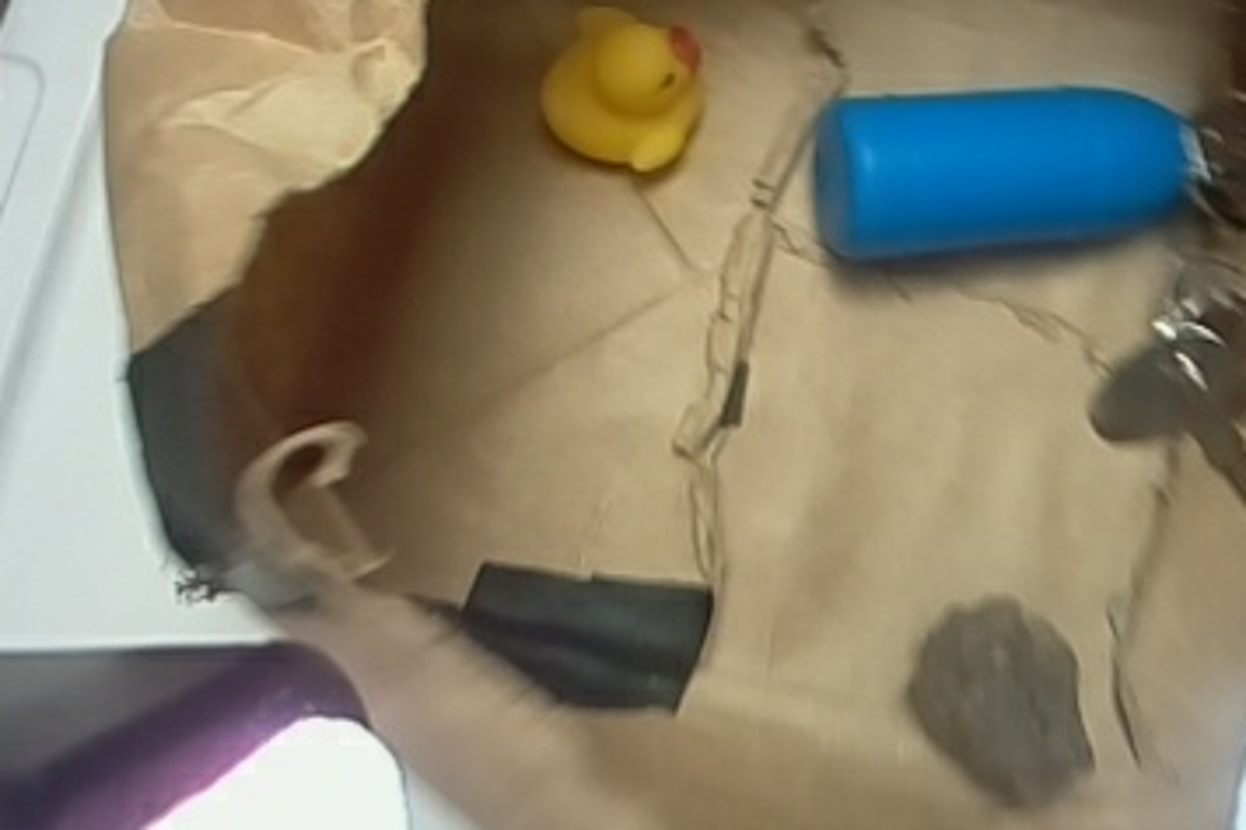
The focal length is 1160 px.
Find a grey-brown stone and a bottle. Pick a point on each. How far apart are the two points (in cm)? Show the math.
Grey-brown stone: at (1002, 702), depth ≈ 23.9 cm
Bottle: at (1009, 166), depth ≈ 23.4 cm
Gap in the image plane ≈ 11.1 cm
Depth gap = 23.9 − 23.4 = 0.5 cm
Straight-line distance = √(gap in the image plane² + depth gap²) = √(11.1² + 0.5²) = 11.1 cm
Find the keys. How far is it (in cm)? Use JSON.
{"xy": [1226, 369], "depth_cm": 26.0}
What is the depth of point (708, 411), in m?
0.246
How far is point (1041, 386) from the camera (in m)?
0.258
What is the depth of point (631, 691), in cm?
23.3
